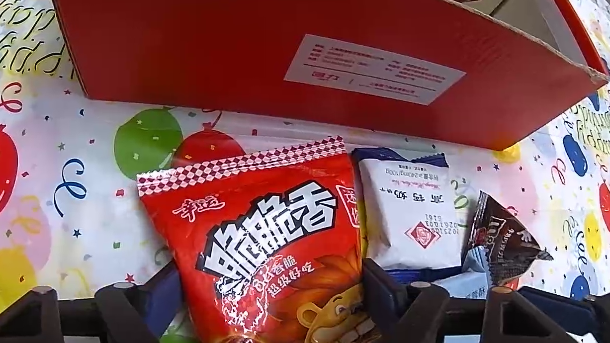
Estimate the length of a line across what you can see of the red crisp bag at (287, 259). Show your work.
Real size ≈ 7.1 cm
Endpoints: (181, 279), (359, 246)
Apparent size = √((359 - 181)² + (279 - 246)²) = 181 px
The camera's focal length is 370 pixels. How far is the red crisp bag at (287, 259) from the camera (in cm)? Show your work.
Distance = focal length · real size / apparent size = 370 · 7.1 / 181 = 14.5 cm
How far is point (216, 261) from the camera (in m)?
0.138
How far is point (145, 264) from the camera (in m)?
0.161
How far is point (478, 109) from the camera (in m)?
0.183
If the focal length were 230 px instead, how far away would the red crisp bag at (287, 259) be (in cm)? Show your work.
Distance = focal length · real size / apparent size = 230 · 7.1 / 181 = 9.0 cm
